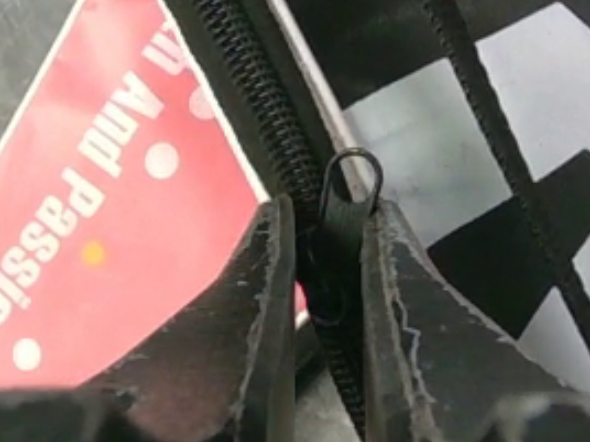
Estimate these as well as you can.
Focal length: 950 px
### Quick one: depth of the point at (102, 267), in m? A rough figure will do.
0.32 meters.

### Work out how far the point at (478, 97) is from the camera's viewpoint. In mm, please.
163 millimeters.

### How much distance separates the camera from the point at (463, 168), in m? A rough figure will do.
0.16 meters.

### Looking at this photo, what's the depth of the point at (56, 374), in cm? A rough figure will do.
32 centimeters.

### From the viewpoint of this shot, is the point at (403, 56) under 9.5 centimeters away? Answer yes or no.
No.

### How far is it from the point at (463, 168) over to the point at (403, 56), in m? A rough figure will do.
0.02 meters.

